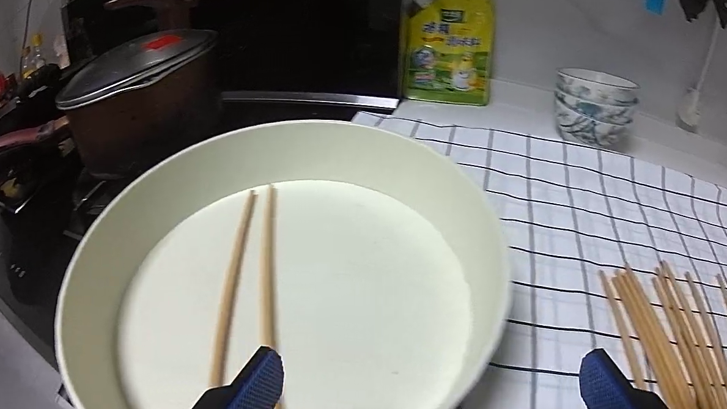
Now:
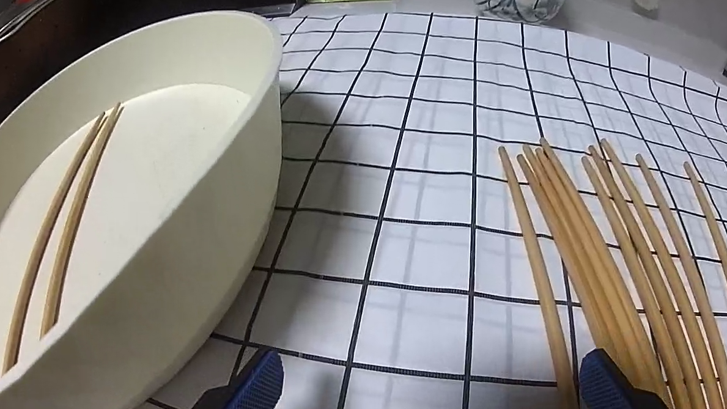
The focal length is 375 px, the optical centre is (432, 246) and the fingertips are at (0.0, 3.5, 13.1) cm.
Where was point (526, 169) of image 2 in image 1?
[619, 289]
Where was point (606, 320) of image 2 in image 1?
[671, 391]
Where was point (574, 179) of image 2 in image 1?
[648, 295]
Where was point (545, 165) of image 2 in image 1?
[630, 285]
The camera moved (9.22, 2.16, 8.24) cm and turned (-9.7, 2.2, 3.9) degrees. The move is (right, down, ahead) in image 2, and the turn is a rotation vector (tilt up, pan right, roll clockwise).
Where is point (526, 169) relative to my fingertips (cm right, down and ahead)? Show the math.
In image 1: (619, 289)
Lens distortion: too large to triangulate
Estimated depth ≈ 21.5 cm
Right of the camera ≈ 5.6 cm
Down from the camera ≈ -4.5 cm
Offset = (right, down, depth) − fingertips = (5.6, -4.5, 21.5) − (0.0, 3.5, 13.1) = (5.6, -8.0, 8.4) cm
If I closed now, would that point be between the fingertips? no
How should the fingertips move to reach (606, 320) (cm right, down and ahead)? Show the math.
In image 1: (671, 391)
Lens distortion: too large to triangulate
Estimated depth ≈ 15.6 cm
Right of the camera ≈ 8.0 cm
Down from the camera ≈ 3.4 cm
Offset = (right, down, depth) − fingertips = (8.0, 3.4, 15.6) − (0.0, 3.5, 13.1) = (8.0, -0.1, 2.5) cm
If I closed now, would that point be between the fingertips? no
